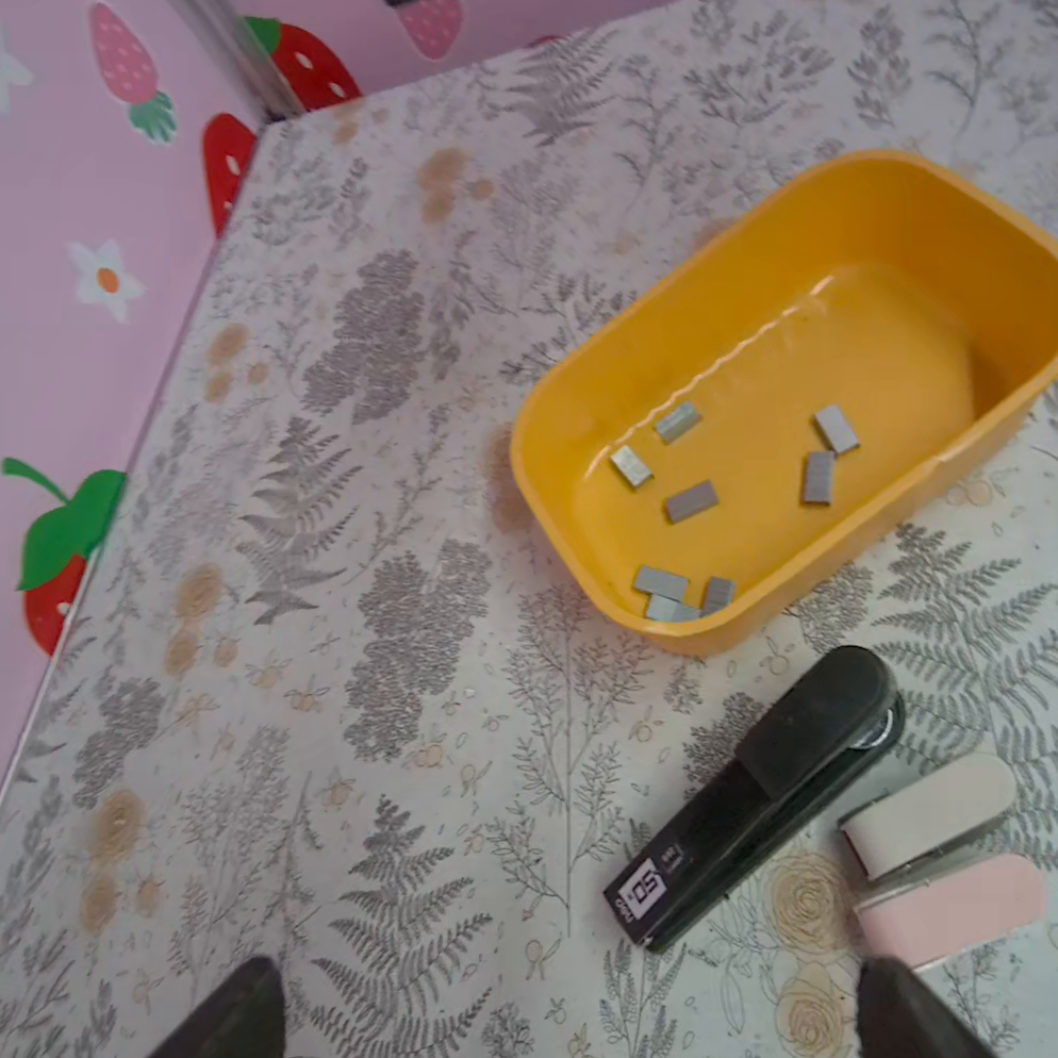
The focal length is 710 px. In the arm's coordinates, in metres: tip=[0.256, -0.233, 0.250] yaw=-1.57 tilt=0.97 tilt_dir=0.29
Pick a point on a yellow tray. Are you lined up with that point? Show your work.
Yellow tray: at (887, 298)
Spot straight below the gripper: (796, 958)
Error right in the image: about 0.091 m
Error up in the image: about 0.305 m
Image right, in the arm's axes = (cos(yaw), sin(yaw)) = (cos(-1.57), sin(-1.57)) = (0.001, -1.000)
Image up, in the arm's axes = (-sin(yaw), cos(yaw)) = (1.000, 0.001)
Move = error right * image right + error up * image up = 0.091 * (0.001, -1.000) + 0.305 * (1.000, 0.001) = (0.305, -0.091) m
Goal = tip + move = (0.256, -0.233) + (0.305, -0.091) = (0.561, -0.324) m
Distance to move = sqrt(0.305^2 + (-0.091)^2) = 0.318 m
Lined up (within 0.02 m)? 0.318 >= 0.02, so no
